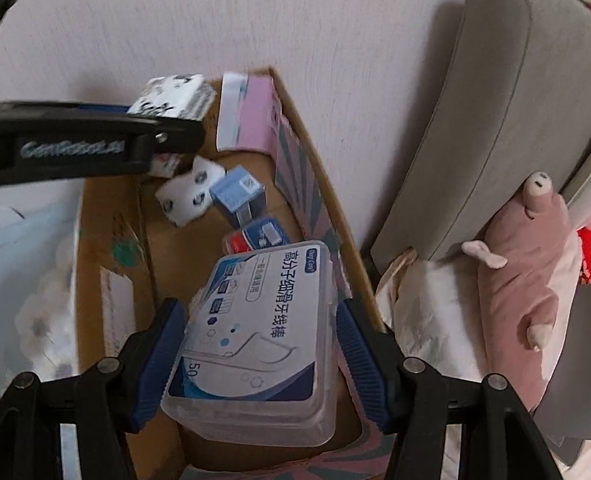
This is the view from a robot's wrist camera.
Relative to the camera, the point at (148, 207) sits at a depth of 26.8 cm.
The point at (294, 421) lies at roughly 8.3 cm from the camera.
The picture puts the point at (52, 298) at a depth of 25.5 cm.
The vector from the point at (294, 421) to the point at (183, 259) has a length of 19.9 cm.
